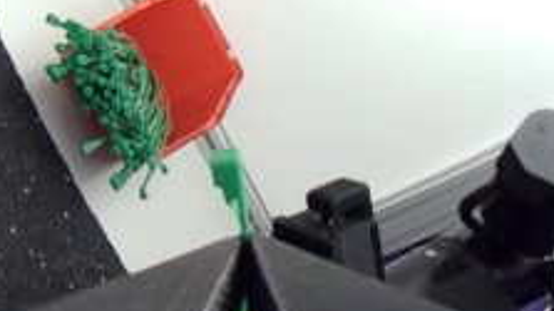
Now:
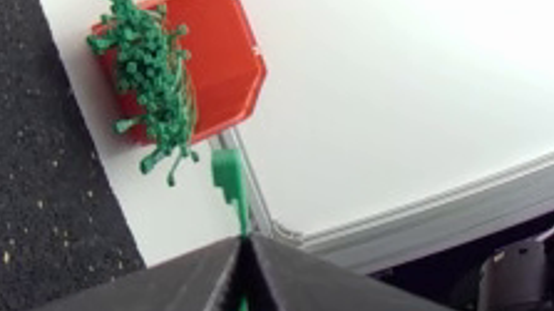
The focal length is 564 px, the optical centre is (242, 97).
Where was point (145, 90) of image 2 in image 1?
[105, 111]
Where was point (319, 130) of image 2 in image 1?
[306, 124]
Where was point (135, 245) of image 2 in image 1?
[117, 258]
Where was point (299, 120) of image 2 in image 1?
[285, 116]
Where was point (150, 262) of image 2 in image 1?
[138, 269]
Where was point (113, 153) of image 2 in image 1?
[86, 173]
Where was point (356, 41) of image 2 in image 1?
[332, 31]
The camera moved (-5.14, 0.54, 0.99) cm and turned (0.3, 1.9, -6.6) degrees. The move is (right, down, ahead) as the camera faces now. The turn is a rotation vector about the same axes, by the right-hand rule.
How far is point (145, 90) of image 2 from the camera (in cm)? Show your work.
Match in image 1: (105, 111)
Lens distortion: small
Without the rotation = (105, 111) rotated by (-0.3, -1.9, 6.6) degrees = (84, 97)
Shift in x = 84 - 145 = -61 px
Pixels from centre = 84 - 242 = -158 px
Depth = (focal length * move right - pixels from centre * move ahead) / shift = (564 * (-5.14) - (-158) * 0.99) / (-61) = (-2898.96 - (-156.42)) / (-61) = -2742.54 / (-61) = 45.0 cm
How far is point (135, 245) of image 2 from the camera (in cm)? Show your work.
Match in image 1: (117, 258)
Lens distortion: too large to triangulate
Estimated depth: about 47.5 cm
